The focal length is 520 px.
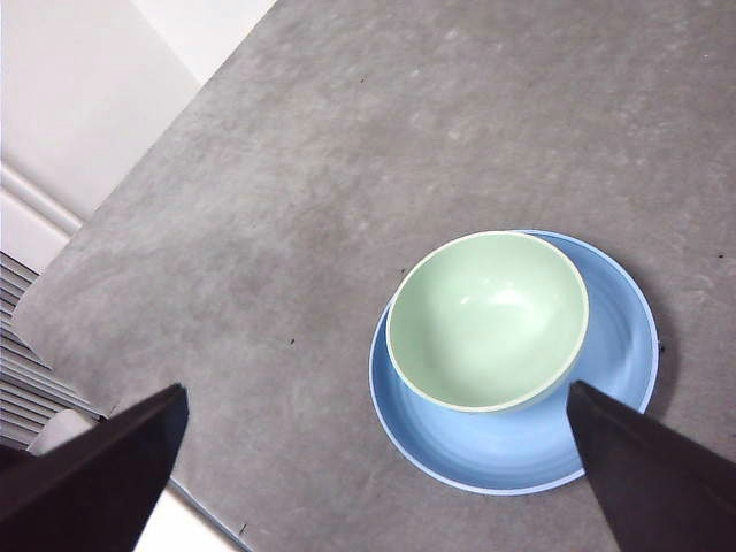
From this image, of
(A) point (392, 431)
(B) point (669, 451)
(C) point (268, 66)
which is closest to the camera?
(B) point (669, 451)

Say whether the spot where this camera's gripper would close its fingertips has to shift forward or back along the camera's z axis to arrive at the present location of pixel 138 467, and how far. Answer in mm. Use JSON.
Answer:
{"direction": "back", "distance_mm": 21}

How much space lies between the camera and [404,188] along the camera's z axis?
52.5 centimetres

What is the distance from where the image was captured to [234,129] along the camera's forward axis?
738mm

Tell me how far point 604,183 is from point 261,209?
36.9 cm

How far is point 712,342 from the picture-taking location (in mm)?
332

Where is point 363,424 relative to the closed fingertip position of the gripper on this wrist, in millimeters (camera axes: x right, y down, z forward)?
(-11, 87, 280)

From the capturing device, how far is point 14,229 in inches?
50.45

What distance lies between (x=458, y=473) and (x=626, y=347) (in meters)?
0.139

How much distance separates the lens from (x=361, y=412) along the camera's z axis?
41.0 cm

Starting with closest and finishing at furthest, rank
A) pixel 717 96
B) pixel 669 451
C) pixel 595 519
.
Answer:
pixel 669 451, pixel 595 519, pixel 717 96

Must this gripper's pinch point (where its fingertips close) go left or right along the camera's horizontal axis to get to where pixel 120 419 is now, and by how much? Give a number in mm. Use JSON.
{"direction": "left", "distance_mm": 51}

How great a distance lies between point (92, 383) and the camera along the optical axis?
56.4cm

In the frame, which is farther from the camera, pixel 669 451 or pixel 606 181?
pixel 606 181

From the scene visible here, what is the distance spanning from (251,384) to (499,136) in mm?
334

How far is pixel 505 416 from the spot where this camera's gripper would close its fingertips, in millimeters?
259

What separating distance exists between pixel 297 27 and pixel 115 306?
0.514 meters

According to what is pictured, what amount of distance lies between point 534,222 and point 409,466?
22.2 centimetres

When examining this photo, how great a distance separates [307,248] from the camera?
1.762 ft

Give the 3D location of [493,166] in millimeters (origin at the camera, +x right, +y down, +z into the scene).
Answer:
(110, -103, 491)

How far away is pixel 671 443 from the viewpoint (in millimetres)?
90

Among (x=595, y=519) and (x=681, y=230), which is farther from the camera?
(x=681, y=230)

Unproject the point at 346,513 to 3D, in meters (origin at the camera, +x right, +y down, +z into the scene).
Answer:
(-0.022, 0.170, 0.371)

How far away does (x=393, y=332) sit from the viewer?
1.215ft

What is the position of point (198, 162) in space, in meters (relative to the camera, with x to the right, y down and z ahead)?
(-0.250, -0.157, 0.728)

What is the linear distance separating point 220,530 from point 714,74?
552 mm

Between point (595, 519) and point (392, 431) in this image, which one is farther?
point (392, 431)
